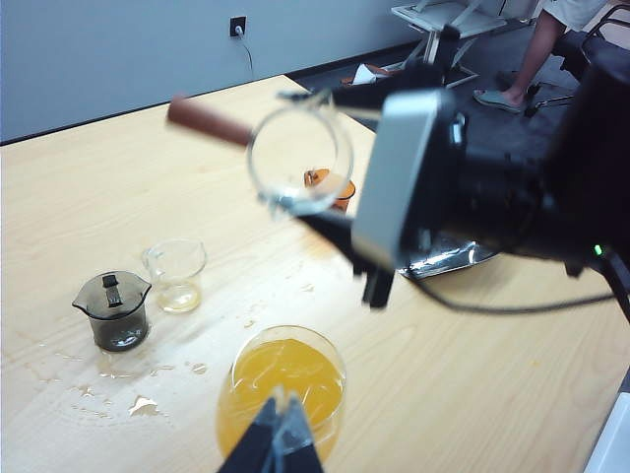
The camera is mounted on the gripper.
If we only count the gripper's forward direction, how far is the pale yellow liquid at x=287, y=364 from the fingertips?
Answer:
138 mm
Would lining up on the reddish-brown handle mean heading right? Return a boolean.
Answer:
False
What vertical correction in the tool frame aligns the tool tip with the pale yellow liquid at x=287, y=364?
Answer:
Down 122 mm
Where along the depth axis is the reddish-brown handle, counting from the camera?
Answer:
242 mm
